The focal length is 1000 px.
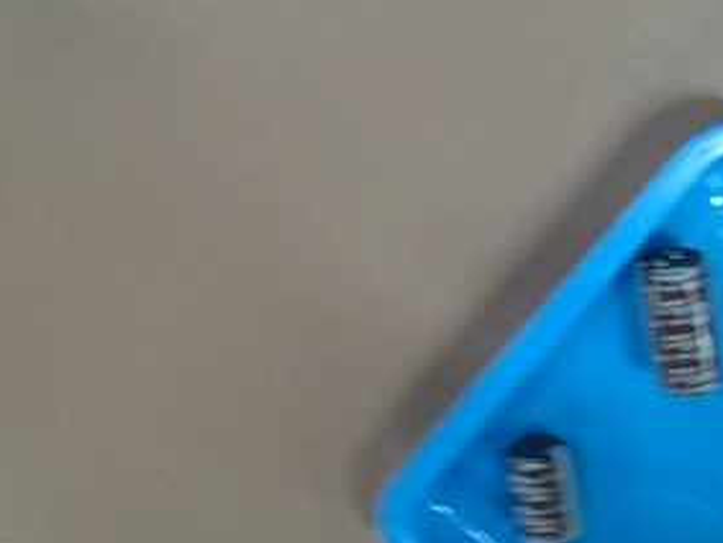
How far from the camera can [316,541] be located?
50.7cm

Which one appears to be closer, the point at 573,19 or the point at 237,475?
the point at 573,19

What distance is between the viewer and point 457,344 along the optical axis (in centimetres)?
47.1

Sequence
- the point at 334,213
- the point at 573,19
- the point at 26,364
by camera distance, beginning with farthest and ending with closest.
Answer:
the point at 26,364
the point at 334,213
the point at 573,19

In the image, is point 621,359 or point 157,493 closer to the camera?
point 621,359

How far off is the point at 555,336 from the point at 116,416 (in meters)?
0.218

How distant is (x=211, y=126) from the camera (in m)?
0.448

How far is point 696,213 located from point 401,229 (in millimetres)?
132

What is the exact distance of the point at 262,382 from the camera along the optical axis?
483mm

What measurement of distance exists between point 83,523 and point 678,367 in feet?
0.995

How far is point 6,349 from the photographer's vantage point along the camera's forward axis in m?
0.487

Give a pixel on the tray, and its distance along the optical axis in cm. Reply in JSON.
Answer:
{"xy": [567, 313], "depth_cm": 42.8}

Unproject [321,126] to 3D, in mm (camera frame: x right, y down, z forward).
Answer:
(-18, -65, 445)

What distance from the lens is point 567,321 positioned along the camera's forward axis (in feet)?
1.410

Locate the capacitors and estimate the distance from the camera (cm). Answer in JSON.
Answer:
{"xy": [539, 487], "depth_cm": 45.7}

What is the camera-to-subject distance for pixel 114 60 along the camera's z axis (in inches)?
17.37

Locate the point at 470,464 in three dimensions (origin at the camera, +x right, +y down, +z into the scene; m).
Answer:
(0.053, 0.093, 0.484)

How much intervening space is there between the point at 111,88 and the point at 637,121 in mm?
235

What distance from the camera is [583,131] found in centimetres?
43.8
